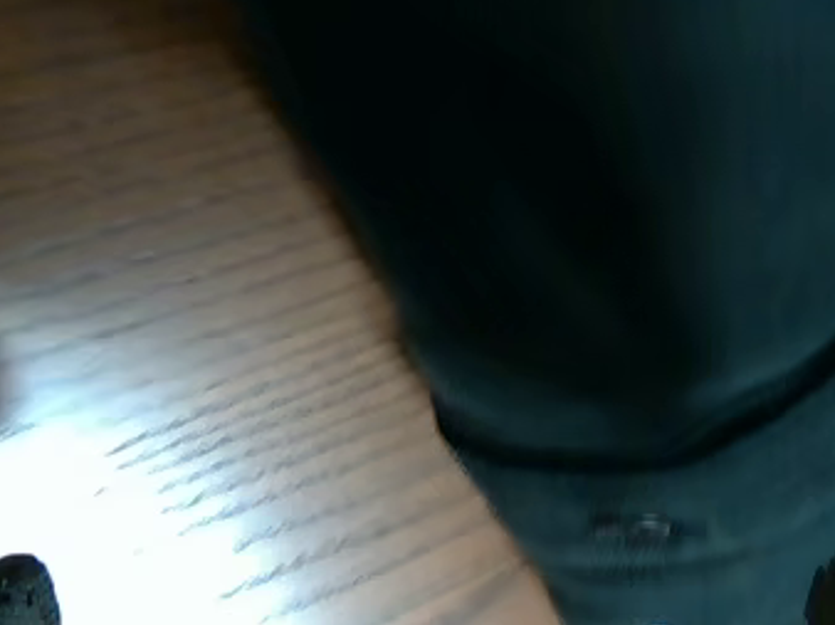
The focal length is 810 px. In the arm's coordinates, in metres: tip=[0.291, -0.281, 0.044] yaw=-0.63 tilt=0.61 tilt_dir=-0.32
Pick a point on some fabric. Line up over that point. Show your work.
Fabric: pixel (779, 285)
Going straight down, the gripper lands at: (260, 435)
Offset right in the picture: about 0.058 m
Offset up in the picture: about 0.031 m
Picture right, in the arm's axes = (cos(yaw), sin(yaw)) = (cos(-0.63), sin(-0.63)) = (0.808, -0.589)
Picture up, in the arm's axes = (-sin(yaw), cos(yaw)) = (0.589, 0.808)
Move = offset right * picture right + offset up * picture up = 0.058 * (0.808, -0.589) + 0.031 * (0.589, 0.808) = (0.065, -0.009) m
Goal = tip + move = (0.291, -0.281) + (0.065, -0.009) = (0.356, -0.290) m
Length of the move = sqrt(0.065^2 + (-0.009)^2) = 0.066 m
Lined up before moving (within 0.02 m)? 0.066 >= 0.02, so no
